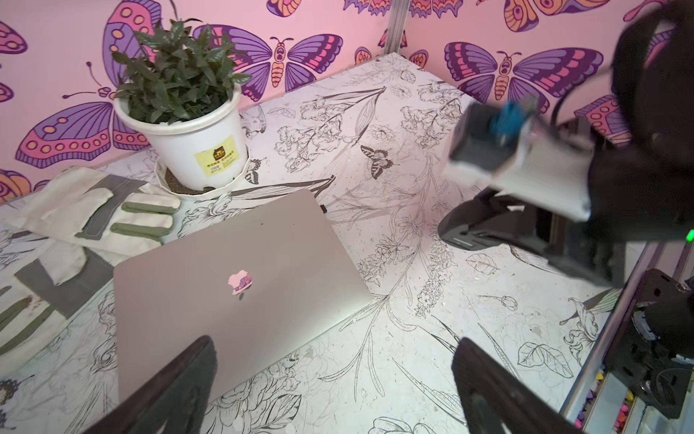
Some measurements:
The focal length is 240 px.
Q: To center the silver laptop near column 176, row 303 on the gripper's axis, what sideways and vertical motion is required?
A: Move the gripper 21.1 cm to the left and 15.9 cm down.
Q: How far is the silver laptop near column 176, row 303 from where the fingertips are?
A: 31.8 cm from the fingertips.
